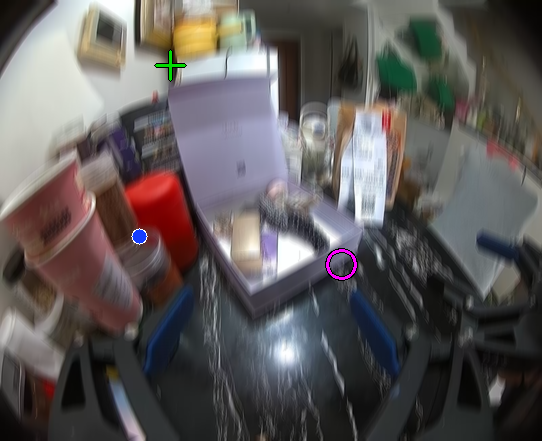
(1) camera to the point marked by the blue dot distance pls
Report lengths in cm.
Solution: 23.0 cm.
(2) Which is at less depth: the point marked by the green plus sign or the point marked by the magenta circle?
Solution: The point marked by the magenta circle.
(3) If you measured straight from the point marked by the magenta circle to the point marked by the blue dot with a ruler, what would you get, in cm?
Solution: 32.1 cm.
